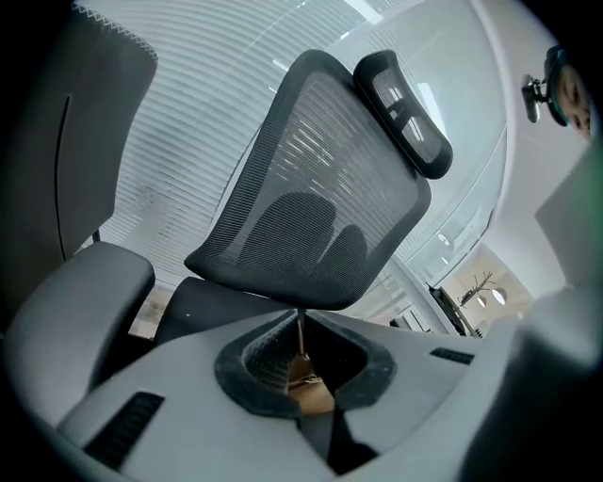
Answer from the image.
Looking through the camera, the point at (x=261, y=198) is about 230 millimeters away.
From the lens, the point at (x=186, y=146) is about 280 millimeters away.
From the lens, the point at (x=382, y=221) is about 342 millimeters away.
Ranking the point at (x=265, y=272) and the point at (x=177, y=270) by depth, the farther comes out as the point at (x=177, y=270).
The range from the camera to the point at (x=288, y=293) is 370 millimeters.
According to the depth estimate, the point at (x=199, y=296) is 266 millimeters from the camera.
